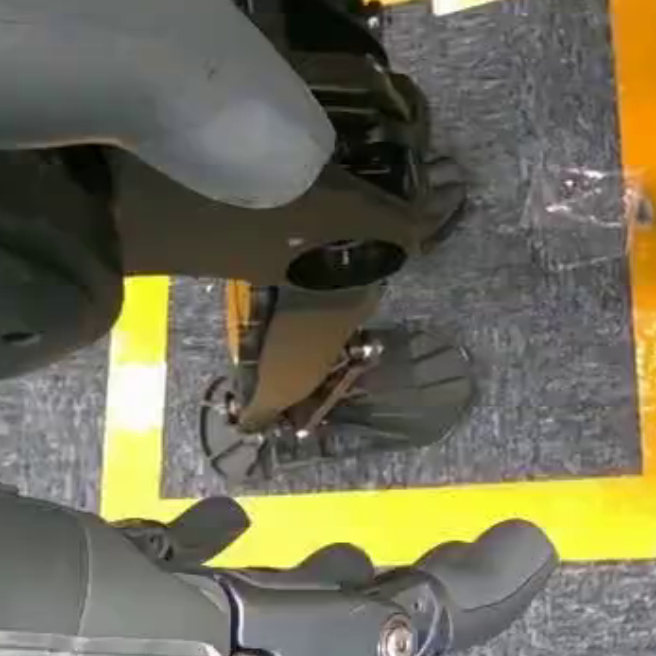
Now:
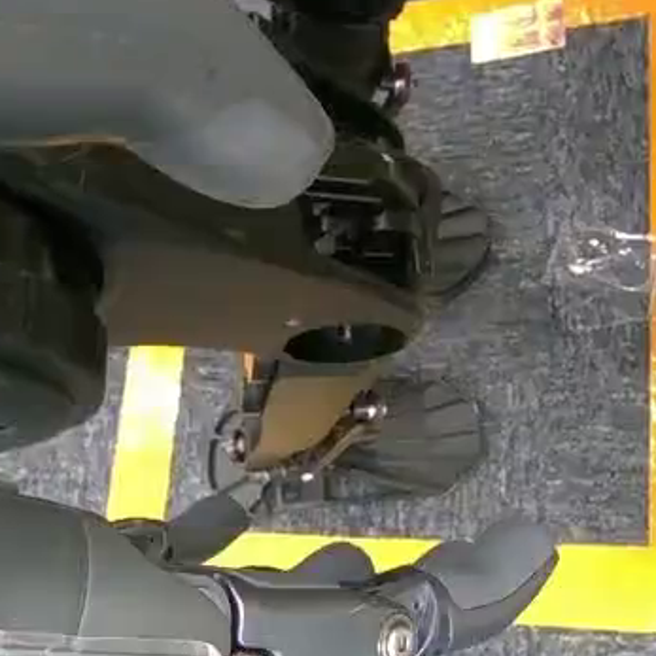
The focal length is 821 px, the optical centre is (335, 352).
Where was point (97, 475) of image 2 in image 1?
[89, 454]
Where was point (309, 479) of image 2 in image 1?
[303, 436]
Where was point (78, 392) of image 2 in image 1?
[97, 290]
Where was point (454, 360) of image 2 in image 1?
[438, 309]
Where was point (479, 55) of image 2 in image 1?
[441, 8]
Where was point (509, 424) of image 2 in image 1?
[498, 367]
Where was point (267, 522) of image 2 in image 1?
[264, 485]
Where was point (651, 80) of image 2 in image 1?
[613, 20]
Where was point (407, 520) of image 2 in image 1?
[404, 471]
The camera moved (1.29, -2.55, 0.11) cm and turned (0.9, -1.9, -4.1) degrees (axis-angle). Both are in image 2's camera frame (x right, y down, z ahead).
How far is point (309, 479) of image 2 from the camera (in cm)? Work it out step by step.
In image 1: (303, 436)
Lens distortion: small
With the camera's turn undone = (303, 436) rotated by (-0.9, 1.9, 4.1) degrees = (324, 447)
Disparity in y = 447 - 479 = -32 px
Pixels from centre = 447 - 352 = 95 px
Depth = (focal length * move down - pixels from centre * move ahead) / disparity = (821 * (-2.55) - 95 * 0.11) / (-32) = (-2093.55 - 10.45) / (-32) = -2104 / (-32) = 65.8 cm
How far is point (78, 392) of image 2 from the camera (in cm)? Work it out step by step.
In image 1: (97, 290)
Lens distortion: small
With the camera's turn undone = (97, 290) rotated by (-0.9, 1.9, 4.1) degrees = (131, 288)
Disparity in y = 288 - 392 = -104 px
Pixels from centre = 288 - 352 = -64 px
Depth = (focal length * move down - pixels from centre * move ahead) / disparity = (821 * (-2.55) - (-64) * 0.11) / (-104) = (-2093.55 - (-7.04)) / (-104) = -2086.51 / (-104) = 20.1 cm
